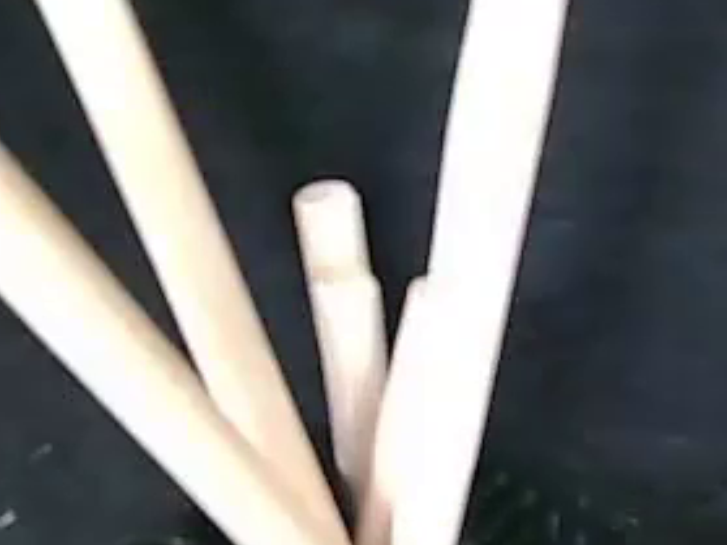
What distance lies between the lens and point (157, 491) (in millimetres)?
130

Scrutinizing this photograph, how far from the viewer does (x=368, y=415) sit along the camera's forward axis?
112 millimetres

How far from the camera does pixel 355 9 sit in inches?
3.85

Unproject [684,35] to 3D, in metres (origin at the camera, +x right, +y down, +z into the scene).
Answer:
(0.025, -0.019, 0.092)

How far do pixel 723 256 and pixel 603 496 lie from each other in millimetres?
30

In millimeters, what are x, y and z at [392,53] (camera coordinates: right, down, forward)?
(2, -18, 99)

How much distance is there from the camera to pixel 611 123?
0.098 m

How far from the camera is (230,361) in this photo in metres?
0.106

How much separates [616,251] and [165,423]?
4.2cm

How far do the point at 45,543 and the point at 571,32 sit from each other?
3.36 inches

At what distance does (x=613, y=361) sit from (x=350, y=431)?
0.085ft

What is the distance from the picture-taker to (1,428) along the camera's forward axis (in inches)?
5.14

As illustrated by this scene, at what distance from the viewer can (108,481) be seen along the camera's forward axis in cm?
13.1

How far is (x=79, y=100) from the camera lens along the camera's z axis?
0.108 meters

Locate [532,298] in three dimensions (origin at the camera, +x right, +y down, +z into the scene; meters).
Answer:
(0.016, 0.002, 0.108)

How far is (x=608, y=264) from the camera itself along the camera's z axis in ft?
0.344

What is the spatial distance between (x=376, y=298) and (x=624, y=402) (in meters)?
0.026
